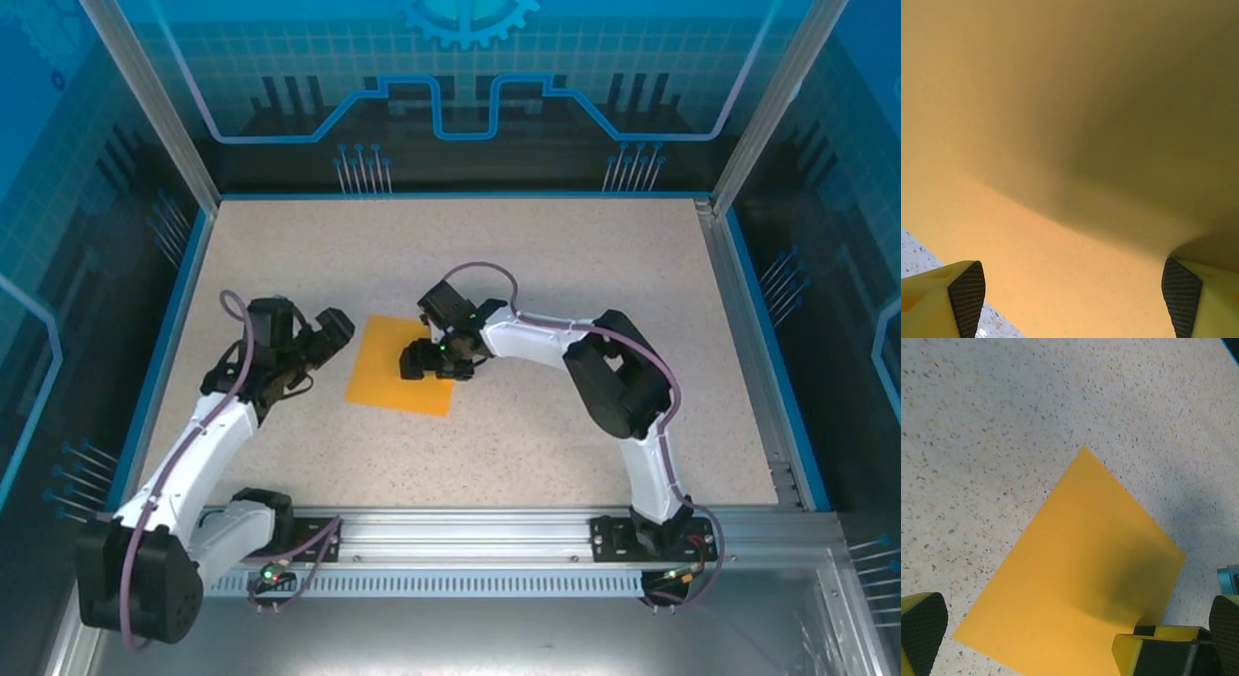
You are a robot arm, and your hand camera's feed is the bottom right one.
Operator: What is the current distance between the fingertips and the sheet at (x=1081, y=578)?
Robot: I'd put it at 166 mm.
